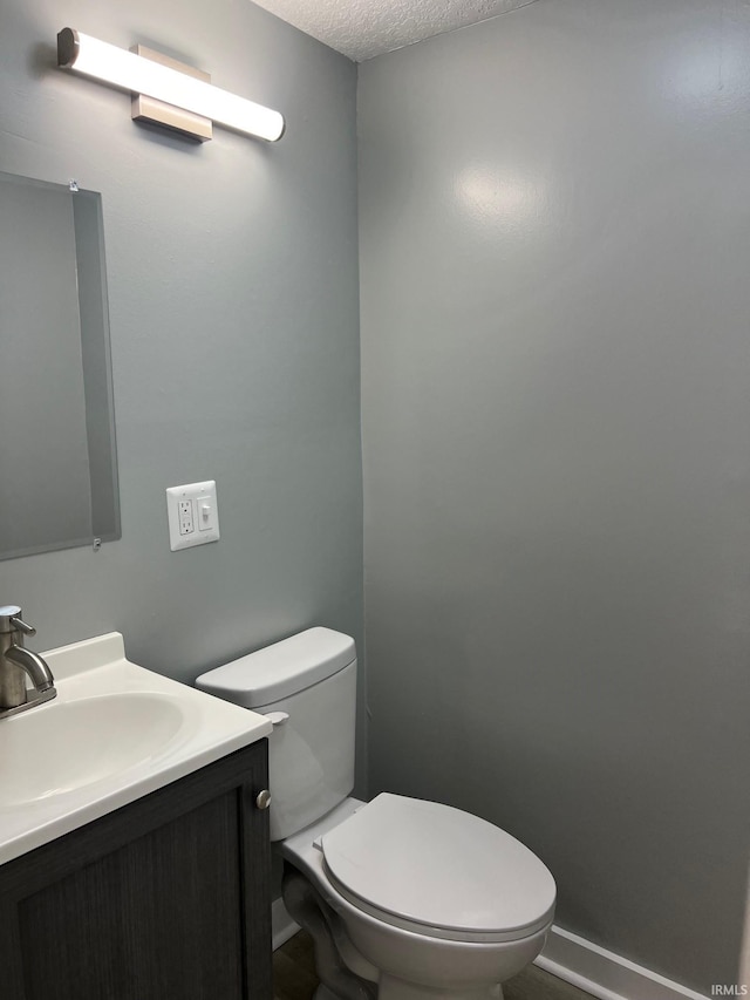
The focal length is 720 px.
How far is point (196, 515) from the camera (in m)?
1.59
